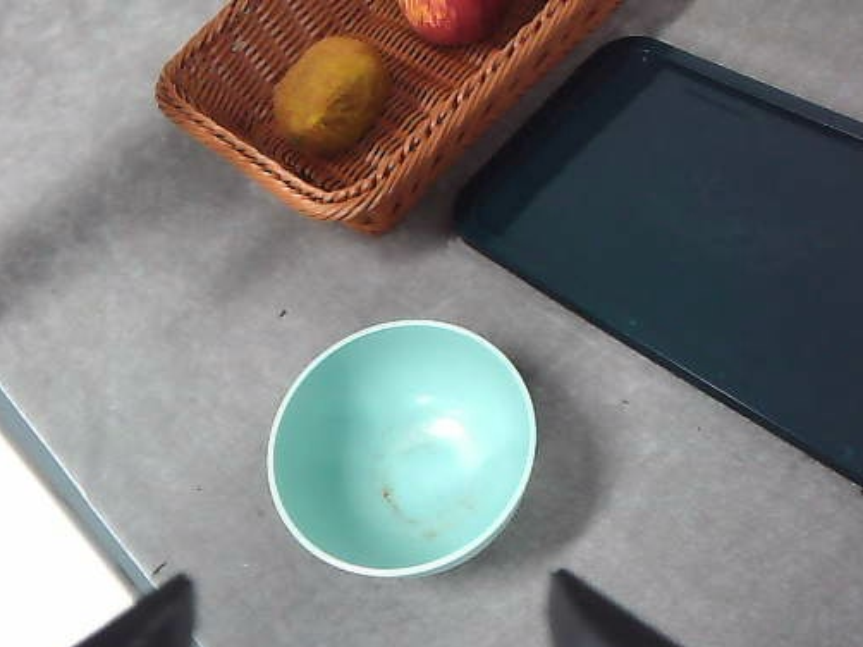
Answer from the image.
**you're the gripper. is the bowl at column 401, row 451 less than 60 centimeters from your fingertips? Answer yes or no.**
yes

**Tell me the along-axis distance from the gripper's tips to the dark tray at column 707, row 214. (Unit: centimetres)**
30.1 centimeters

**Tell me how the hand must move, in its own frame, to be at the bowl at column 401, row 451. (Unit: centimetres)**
right by 1.7 centimeters, then down by 8.9 centimeters, then forward by 25.3 centimeters

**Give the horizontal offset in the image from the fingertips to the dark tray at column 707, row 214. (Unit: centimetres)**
right by 17.2 centimeters

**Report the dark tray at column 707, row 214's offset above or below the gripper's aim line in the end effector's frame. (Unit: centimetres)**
up by 2.2 centimeters

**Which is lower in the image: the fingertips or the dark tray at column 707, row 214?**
the fingertips

